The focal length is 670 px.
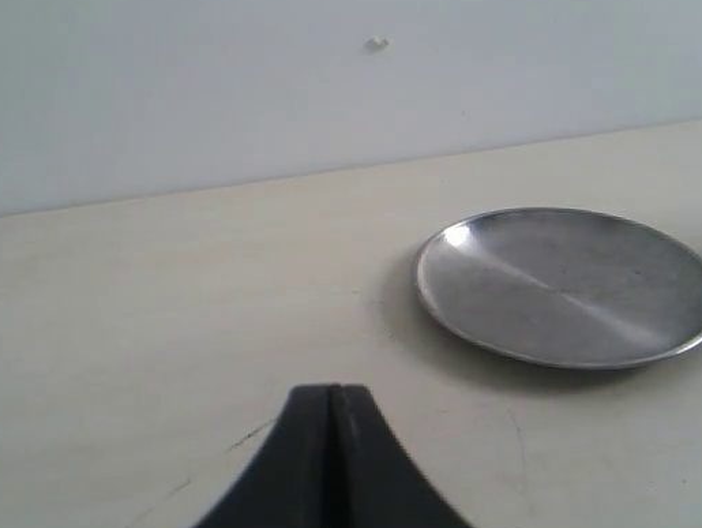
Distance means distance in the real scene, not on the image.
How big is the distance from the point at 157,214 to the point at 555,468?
433 mm

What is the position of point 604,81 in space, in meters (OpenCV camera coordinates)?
(0.258, -0.186, 0.696)

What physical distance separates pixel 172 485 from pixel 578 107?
1.832ft

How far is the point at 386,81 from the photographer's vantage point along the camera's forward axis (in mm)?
653

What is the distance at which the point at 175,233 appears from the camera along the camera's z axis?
1.964ft

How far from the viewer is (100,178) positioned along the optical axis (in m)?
0.654

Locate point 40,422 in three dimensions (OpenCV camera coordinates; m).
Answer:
(-0.186, 0.095, 0.400)

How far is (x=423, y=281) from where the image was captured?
474mm

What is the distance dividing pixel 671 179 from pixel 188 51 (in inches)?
17.83

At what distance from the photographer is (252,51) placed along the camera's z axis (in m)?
0.615

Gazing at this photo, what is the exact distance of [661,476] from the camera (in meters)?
0.340

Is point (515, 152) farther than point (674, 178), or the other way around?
point (515, 152)

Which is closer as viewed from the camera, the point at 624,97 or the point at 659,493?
the point at 659,493

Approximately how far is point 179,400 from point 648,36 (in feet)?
1.878

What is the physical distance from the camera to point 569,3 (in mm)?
646

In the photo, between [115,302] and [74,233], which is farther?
[74,233]

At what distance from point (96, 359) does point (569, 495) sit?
304 millimetres

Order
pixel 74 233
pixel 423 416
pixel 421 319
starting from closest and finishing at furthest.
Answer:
pixel 423 416
pixel 421 319
pixel 74 233

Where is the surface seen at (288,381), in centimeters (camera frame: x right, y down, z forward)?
(-3.9, 7.3, 41.7)

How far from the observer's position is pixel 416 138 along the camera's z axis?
2.270 ft

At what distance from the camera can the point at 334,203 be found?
630 millimetres

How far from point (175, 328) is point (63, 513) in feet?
0.514

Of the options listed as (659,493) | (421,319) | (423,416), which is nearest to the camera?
(659,493)
